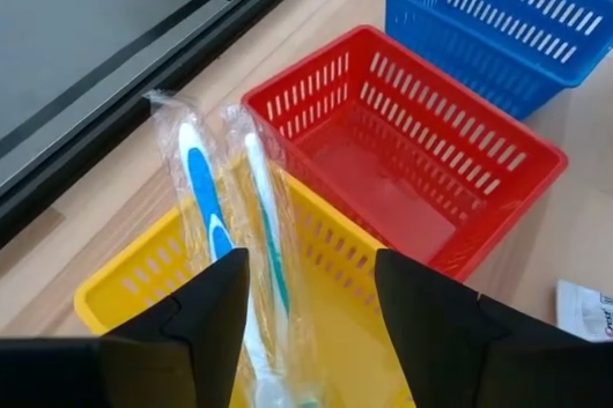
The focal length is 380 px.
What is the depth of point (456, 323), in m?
0.065
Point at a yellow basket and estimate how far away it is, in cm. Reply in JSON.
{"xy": [145, 273], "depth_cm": 18.6}
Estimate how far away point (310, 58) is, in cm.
23.4
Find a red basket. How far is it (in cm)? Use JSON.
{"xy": [420, 160], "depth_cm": 26.6}
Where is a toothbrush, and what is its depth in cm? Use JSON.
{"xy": [199, 178], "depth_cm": 18.2}
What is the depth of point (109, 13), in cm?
172.9
